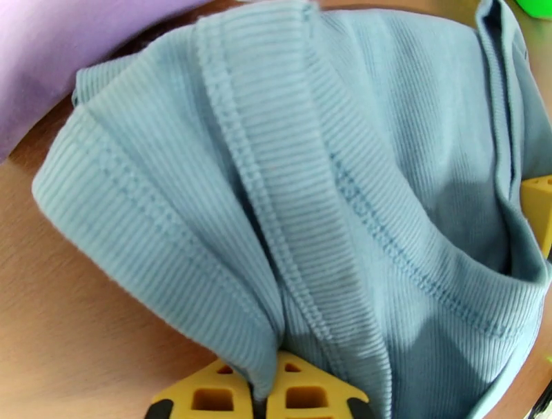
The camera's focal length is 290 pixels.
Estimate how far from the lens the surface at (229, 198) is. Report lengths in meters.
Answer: About 0.064 m from the camera.
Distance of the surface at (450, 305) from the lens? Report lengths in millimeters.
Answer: Roughly 89 mm.
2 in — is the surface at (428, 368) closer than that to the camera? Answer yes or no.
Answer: no
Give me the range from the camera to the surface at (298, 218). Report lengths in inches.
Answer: Estimated at 2.6 in.
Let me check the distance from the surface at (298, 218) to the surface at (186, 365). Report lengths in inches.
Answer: Around 2.6 in.
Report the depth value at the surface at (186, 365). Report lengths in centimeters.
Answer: 9.0 cm or so.
